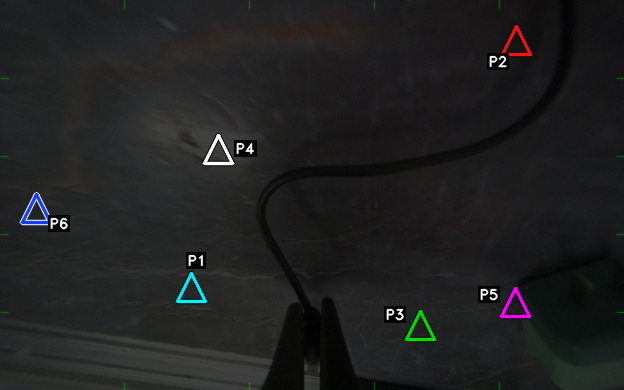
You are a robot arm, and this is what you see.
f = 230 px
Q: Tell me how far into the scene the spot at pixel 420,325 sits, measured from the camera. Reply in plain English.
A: I'd say 13 centimetres.
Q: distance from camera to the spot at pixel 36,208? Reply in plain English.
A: Maybe 9 centimetres.
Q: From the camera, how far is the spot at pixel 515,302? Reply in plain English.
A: The spot at pixel 515,302 sits about 12 centimetres away.
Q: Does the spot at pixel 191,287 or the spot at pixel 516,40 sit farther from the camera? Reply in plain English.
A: I'd go with the spot at pixel 191,287.
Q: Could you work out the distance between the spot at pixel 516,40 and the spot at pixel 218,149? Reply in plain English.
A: Around 9 centimetres, point to point.
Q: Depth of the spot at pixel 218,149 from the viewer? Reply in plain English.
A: That's 8 centimetres.
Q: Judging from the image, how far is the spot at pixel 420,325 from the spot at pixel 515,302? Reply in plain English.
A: Somewhere around 5 centimetres.
